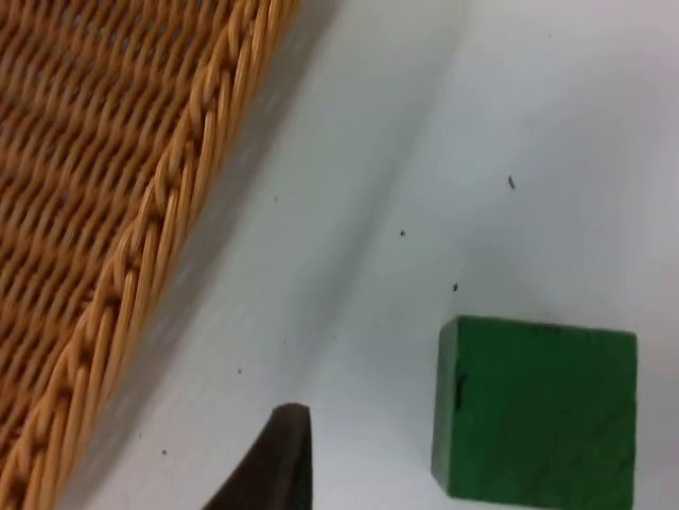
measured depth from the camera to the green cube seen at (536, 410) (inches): 6.9
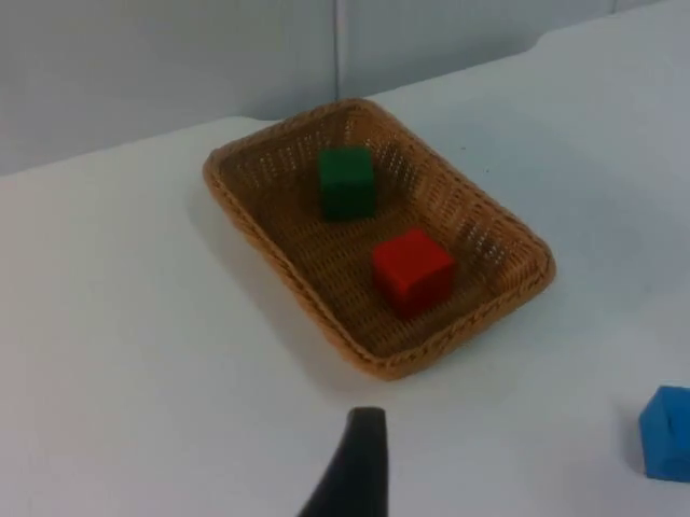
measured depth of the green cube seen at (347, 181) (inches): 23.4
